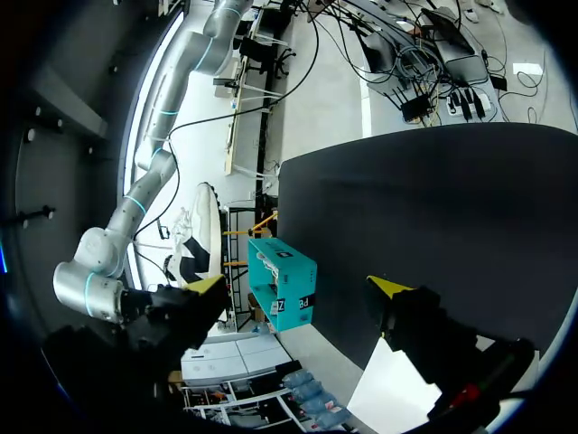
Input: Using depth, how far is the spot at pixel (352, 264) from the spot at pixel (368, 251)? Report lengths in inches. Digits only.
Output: 2.9
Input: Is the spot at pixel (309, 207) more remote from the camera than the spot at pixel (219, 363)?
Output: No
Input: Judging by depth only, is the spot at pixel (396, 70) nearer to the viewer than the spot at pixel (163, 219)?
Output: Yes
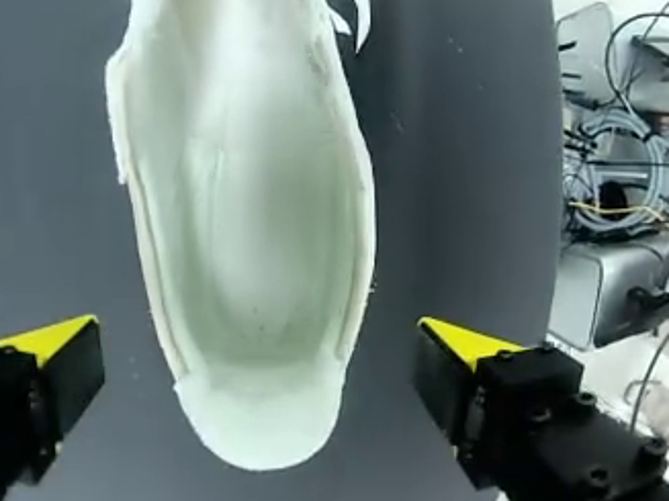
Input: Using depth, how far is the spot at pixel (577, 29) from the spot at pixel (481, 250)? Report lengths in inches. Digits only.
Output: 33.5
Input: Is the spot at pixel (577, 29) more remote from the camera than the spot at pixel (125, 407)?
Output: Yes
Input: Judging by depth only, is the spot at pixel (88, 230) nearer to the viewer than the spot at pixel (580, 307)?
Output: Yes
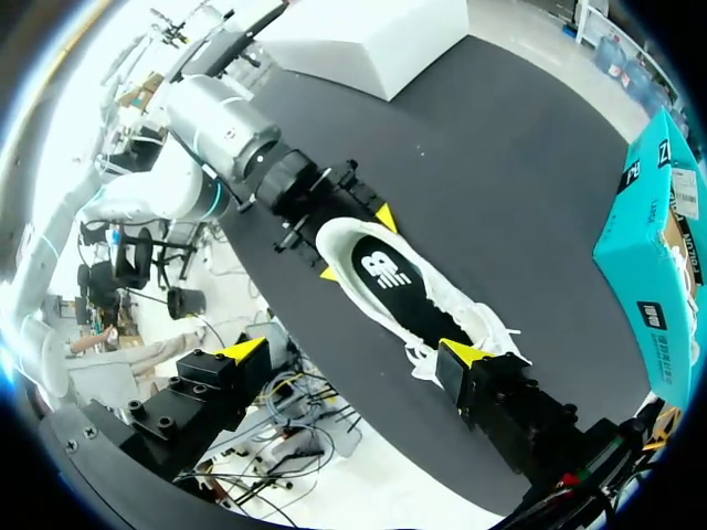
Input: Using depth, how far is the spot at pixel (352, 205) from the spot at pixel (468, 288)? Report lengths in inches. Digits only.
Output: 7.8
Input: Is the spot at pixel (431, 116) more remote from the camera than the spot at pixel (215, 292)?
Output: No
